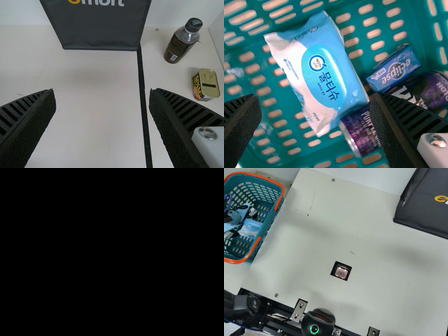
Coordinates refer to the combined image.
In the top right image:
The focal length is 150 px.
What's the small blue box at (395,69)'s width? Use mm. Roughly is fine. Reply in plain English.
=> To fit around the small blue box at (395,69), the fingers should spread 38 mm.
Please work out how wide the wipes pack at (326,80) is. Use mm. Roughly is fine. Reply in plain English.
=> A grasp on the wipes pack at (326,80) requires a jaw opening of about 76 mm.
The small blue box at (395,69) — how long is it? Use mm. Roughly is fine. Reply in plain English.
=> Measured end to end, the small blue box at (395,69) is approximately 76 mm.
Actual length of the wipes pack at (326,80), please. Use mm. Roughly is fine. Reply in plain English.
=> The physical length of the wipes pack at (326,80) comes to roughly 125 mm.
